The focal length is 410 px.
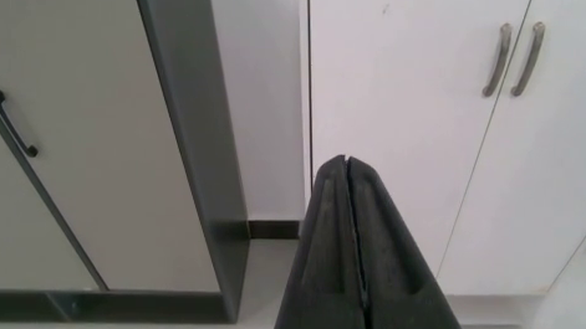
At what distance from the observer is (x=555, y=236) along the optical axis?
0.78 m

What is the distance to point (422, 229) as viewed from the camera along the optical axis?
77.7cm

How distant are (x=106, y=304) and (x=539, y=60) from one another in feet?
3.60

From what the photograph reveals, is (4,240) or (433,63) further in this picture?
(4,240)

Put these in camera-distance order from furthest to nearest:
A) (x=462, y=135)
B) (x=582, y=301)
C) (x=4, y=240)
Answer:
(x=582, y=301)
(x=4, y=240)
(x=462, y=135)

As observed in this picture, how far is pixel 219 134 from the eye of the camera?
879 mm

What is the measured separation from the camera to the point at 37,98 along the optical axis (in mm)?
619

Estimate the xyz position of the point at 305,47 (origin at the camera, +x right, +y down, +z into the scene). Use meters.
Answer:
(0.016, -0.149, 0.537)

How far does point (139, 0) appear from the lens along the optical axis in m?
0.51

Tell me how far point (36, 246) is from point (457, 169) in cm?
83.4

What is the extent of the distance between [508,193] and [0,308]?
4.078ft

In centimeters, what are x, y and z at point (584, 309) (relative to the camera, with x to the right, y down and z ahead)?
(76.5, 38.2, 102.5)

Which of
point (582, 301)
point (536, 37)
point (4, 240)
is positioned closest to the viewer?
point (536, 37)

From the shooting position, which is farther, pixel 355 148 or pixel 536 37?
pixel 355 148

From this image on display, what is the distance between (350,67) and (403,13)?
9.5cm

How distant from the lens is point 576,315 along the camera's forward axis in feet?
3.33

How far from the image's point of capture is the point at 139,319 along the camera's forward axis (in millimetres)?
1057

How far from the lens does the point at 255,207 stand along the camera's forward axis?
3.937ft

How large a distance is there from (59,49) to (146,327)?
2.489ft

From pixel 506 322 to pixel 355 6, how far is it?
2.955 ft

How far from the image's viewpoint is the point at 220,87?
86.9cm

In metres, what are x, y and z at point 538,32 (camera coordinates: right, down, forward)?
(0.308, -0.166, 0.514)

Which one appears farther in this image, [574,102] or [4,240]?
[4,240]
